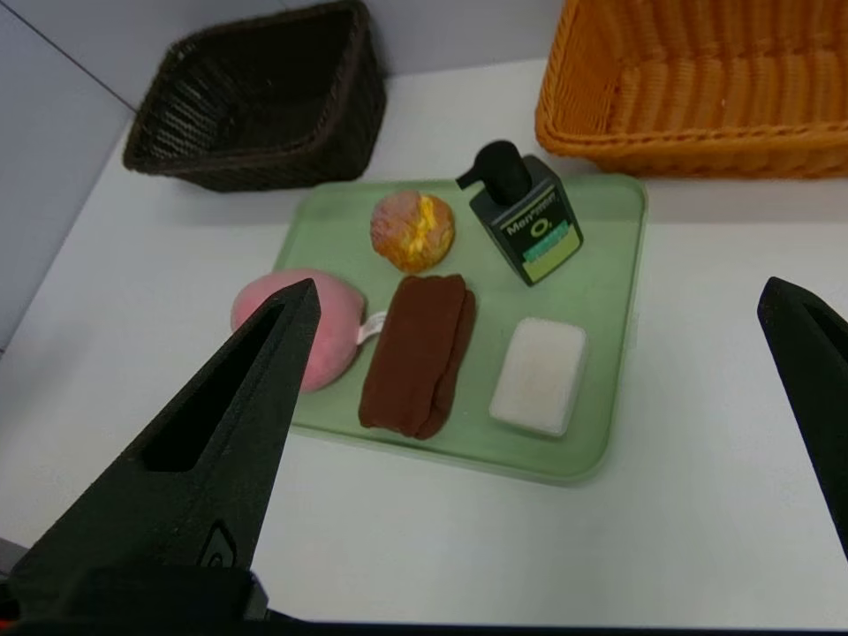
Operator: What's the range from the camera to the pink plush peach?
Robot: approx. 516 mm
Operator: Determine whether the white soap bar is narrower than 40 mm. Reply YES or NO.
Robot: NO
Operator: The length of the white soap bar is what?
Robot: approx. 84 mm
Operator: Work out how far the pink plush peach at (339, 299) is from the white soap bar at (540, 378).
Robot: approx. 203 mm
